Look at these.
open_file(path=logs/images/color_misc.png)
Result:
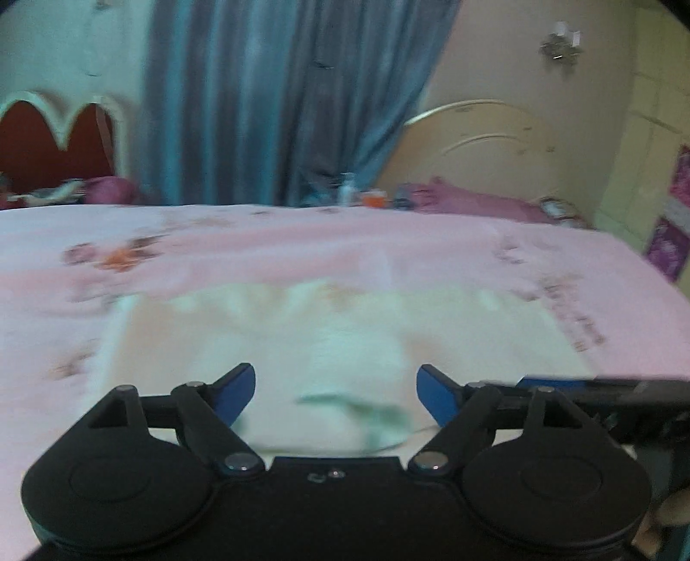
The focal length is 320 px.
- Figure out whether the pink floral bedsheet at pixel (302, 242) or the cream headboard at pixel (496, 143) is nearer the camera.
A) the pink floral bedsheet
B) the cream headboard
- A
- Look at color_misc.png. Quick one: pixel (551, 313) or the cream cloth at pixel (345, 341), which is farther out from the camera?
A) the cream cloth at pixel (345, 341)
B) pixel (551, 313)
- B
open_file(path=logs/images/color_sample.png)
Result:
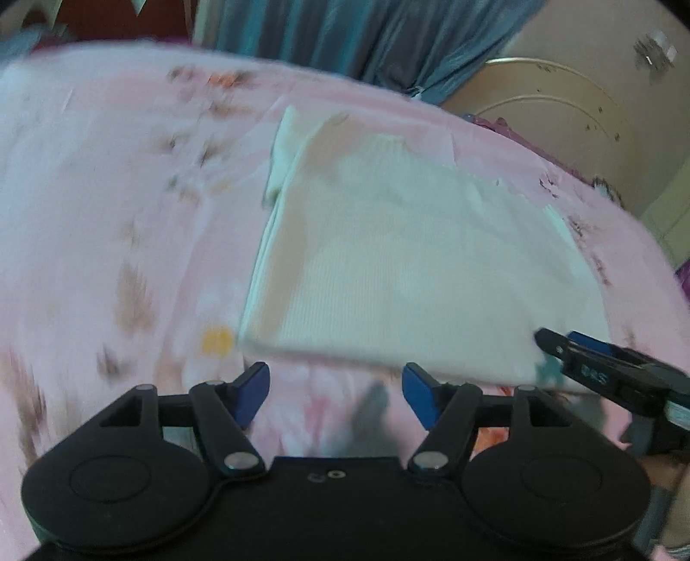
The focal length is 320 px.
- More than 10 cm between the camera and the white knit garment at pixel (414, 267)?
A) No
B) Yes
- B
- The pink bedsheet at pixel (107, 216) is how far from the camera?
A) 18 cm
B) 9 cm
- A
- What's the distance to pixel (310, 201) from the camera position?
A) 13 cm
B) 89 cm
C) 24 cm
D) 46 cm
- C
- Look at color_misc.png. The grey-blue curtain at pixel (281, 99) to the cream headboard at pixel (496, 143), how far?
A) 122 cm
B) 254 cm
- A
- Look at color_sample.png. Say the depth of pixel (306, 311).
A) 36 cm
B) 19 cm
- B
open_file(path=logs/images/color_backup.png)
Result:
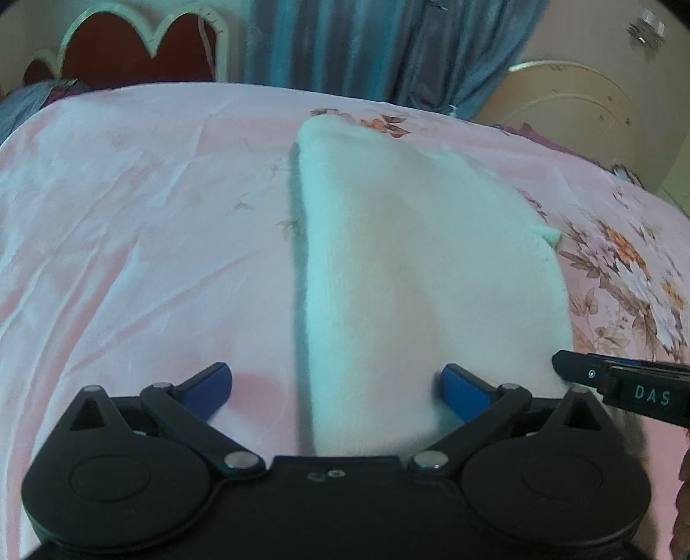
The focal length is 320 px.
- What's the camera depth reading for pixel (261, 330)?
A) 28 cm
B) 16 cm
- B
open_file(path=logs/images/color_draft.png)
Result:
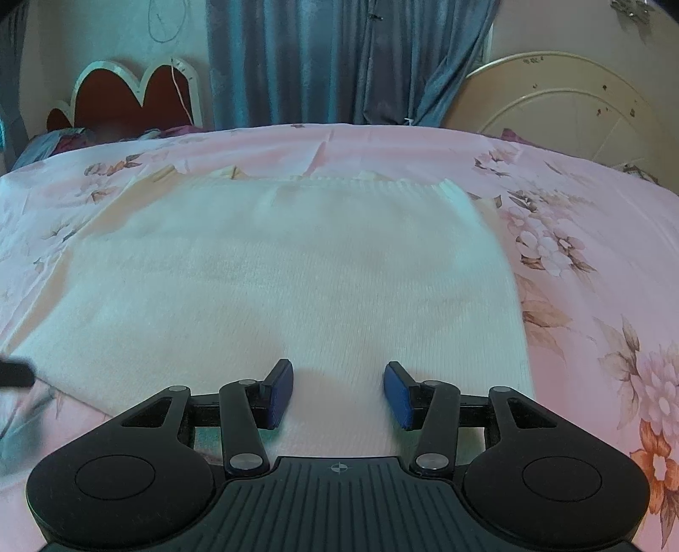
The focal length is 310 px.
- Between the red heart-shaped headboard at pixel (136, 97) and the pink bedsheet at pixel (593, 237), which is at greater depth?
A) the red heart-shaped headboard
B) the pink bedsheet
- A
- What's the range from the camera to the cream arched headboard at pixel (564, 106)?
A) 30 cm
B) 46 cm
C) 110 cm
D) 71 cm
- C
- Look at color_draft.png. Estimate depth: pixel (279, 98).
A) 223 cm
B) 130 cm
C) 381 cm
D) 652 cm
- B
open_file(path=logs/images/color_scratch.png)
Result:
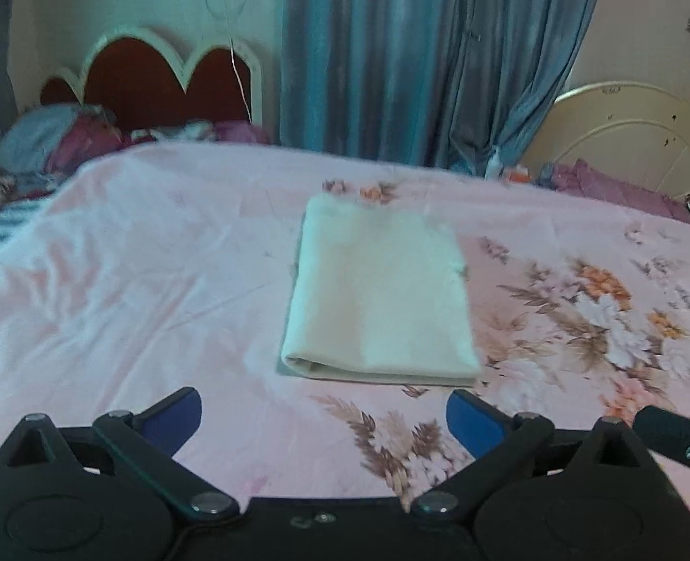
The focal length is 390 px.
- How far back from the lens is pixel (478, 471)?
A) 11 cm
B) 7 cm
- B
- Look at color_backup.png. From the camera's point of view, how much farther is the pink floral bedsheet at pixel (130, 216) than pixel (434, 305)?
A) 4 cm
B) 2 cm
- A
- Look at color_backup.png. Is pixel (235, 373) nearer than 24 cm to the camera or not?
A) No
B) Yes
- B
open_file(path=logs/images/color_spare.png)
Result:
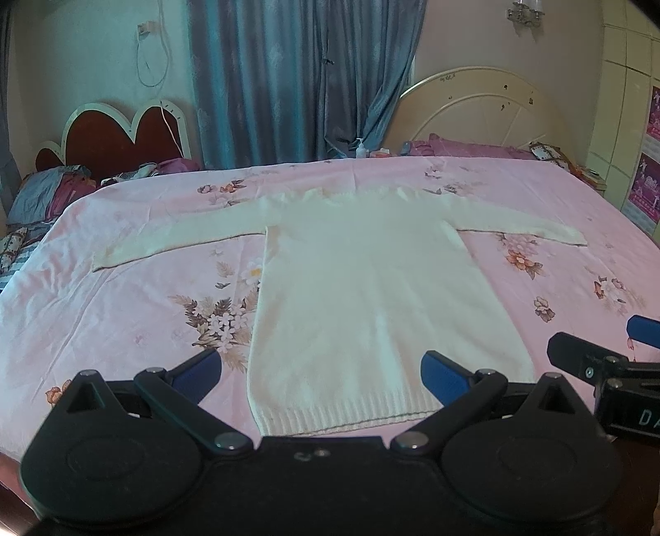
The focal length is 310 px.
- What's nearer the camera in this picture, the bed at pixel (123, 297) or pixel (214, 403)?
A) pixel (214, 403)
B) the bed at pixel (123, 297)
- A
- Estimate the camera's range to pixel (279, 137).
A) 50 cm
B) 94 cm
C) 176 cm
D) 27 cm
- C
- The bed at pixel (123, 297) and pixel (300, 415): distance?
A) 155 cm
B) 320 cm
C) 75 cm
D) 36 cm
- D
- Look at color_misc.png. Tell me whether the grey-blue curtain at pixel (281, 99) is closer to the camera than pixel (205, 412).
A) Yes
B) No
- B
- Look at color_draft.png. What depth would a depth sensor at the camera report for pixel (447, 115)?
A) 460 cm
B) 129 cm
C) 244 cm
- B
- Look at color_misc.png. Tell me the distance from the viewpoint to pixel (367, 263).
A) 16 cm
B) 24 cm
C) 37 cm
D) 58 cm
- C
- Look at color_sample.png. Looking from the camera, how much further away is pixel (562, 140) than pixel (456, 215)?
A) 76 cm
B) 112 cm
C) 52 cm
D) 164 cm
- B
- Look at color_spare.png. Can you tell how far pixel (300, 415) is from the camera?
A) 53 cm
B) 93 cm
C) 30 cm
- C
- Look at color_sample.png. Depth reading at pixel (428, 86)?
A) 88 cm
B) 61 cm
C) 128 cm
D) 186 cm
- C
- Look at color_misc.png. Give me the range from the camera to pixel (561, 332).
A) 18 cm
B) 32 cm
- B
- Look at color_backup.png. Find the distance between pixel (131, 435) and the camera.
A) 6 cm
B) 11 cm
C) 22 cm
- A
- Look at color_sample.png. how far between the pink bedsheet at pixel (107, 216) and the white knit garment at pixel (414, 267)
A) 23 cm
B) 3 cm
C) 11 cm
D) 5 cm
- A
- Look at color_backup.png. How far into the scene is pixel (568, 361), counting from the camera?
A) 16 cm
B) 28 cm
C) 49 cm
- A
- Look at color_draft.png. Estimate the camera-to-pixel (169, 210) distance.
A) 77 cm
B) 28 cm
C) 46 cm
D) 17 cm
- B
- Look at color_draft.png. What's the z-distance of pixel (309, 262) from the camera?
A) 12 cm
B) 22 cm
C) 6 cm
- B
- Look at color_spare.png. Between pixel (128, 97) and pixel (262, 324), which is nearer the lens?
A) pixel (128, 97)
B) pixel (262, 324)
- B
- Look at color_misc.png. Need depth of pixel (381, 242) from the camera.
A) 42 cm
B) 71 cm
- A
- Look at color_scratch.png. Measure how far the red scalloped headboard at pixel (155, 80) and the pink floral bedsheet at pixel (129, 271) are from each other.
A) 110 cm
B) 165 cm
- B
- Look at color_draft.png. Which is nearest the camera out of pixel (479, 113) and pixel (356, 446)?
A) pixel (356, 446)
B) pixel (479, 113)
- A
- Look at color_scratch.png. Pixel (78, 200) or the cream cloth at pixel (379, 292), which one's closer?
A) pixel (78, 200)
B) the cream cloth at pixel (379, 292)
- B
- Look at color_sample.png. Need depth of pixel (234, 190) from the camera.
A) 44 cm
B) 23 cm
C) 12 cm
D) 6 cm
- B
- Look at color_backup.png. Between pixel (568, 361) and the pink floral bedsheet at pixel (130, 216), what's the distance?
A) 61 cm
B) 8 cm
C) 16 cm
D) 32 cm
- D
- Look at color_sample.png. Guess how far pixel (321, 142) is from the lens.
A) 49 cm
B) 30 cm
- B
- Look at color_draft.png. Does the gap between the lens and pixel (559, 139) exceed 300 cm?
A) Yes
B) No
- B
